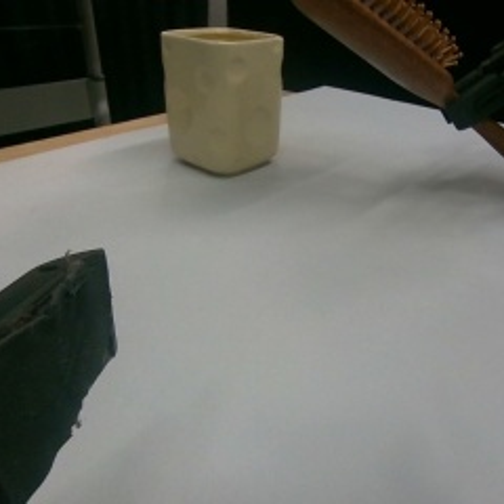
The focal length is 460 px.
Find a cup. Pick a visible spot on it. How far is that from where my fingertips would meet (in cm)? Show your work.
Where the fingertips would meet: pixel (335, 278), depth ≈ 11.2 cm
Cup: pixel (221, 61), depth ≈ 34.4 cm
Forward = object depth - fingertip depth = 34.4 - 11.2 = 23.2 cm
Right of the fingertips ≈ -6.4 cm
Down from the fingertips ≈ -15.1 cm
Straight-line distance = sqrt(forward^2 + right^2 + down^2) = sqrt(23.2^2 + (-6.4)^2 + (-15.1)^2) = 28.4 cm
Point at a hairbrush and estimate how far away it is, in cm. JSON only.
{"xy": [387, 30], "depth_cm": 30.4}
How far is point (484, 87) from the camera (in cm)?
32.3
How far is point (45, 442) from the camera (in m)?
0.069
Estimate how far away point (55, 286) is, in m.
0.074
